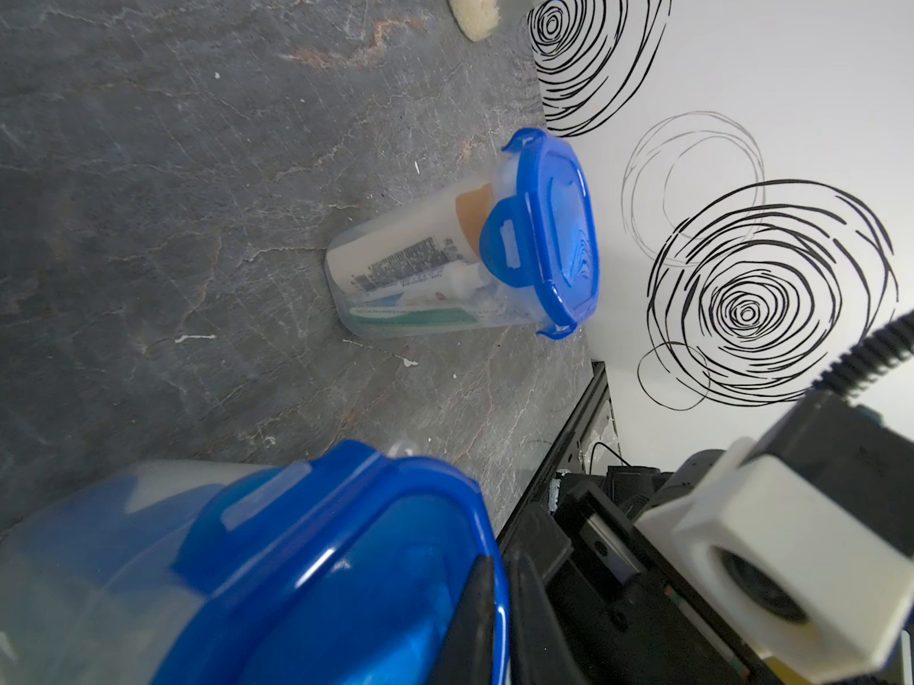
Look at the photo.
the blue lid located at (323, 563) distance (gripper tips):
47 mm
